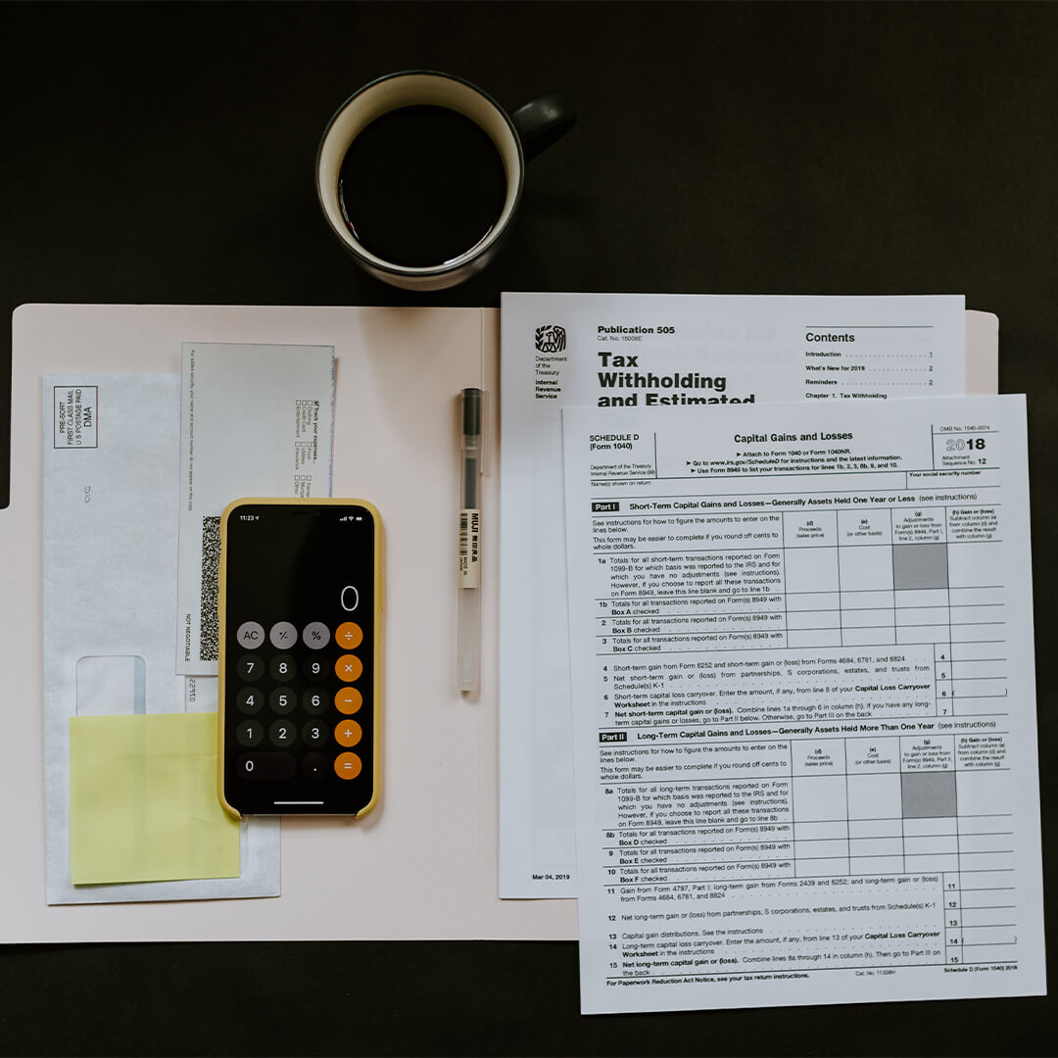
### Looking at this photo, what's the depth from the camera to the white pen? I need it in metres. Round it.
roughly 0.56 m

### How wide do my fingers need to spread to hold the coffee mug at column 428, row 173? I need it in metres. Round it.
roughly 0.09 m

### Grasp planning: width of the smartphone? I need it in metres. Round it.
roughly 0.07 m

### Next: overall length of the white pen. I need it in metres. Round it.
roughly 0.14 m

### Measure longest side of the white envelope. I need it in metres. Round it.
roughly 0.24 m

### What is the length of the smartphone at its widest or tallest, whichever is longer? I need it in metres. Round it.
roughly 0.14 m

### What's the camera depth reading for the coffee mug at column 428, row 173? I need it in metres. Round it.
roughly 0.54 m

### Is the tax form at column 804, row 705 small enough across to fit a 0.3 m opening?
yes

